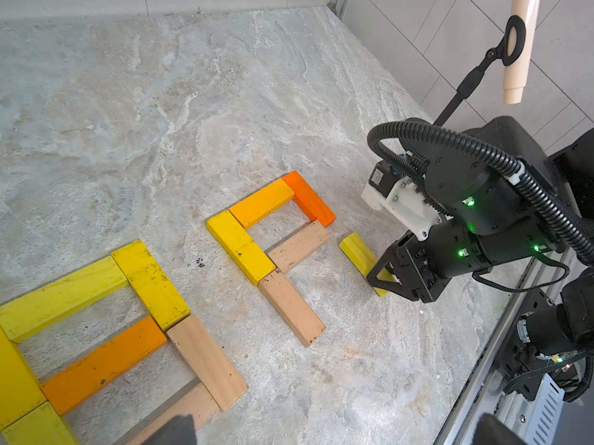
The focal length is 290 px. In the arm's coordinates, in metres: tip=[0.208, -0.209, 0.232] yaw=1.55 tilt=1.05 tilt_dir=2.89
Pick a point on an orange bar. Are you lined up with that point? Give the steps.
Orange bar: at (119, 355)
Going straight down, the gripper lands at: (245, 438)
Gap right in the image ≈ -0.116 m
Gap up in the image ≈ 0.059 m
Image right, in the arm's axes = (cos(yaw), sin(yaw)) = (cos(1.55), sin(1.55)) = (0.021, 1.000)
Image up, in the arm's axes = (-sin(yaw), cos(yaw)) = (-1.000, 0.021)
Move = gap right * image right + gap up * image up = -0.116 * (0.021, 1.000) + 0.059 * (-1.000, 0.021) = (-0.061, -0.115) m
Target = tip + move = (0.208, -0.209) + (-0.061, -0.115) = (0.147, -0.324) m
Length of the move = sqrt((-0.061)^2 + (-0.115)^2) = 0.130 m
Lined up (within 0.02 m)? 0.130 >= 0.02, so no
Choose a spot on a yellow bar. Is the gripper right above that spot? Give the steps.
Yellow bar: at (58, 300)
Going straight down, the gripper lands at: (245, 438)
Gap right in the image ≈ -0.174 m
Gap up in the image ≈ 0.096 m
Image right, in the arm's axes = (cos(yaw), sin(yaw)) = (cos(1.55), sin(1.55)) = (0.021, 1.000)
Image up, in the arm's axes = (-sin(yaw), cos(yaw)) = (-1.000, 0.021)
Move = gap right * image right + gap up * image up = -0.174 * (0.021, 1.000) + 0.096 * (-1.000, 0.021) = (-0.100, -0.172) m
Target = tip + move = (0.208, -0.209) + (-0.100, -0.172) = (0.108, -0.381) m
Length of the move = sqrt((-0.100)^2 + (-0.172)^2) = 0.199 m
Lined up (within 0.02 m)? 0.199 >= 0.02, so no
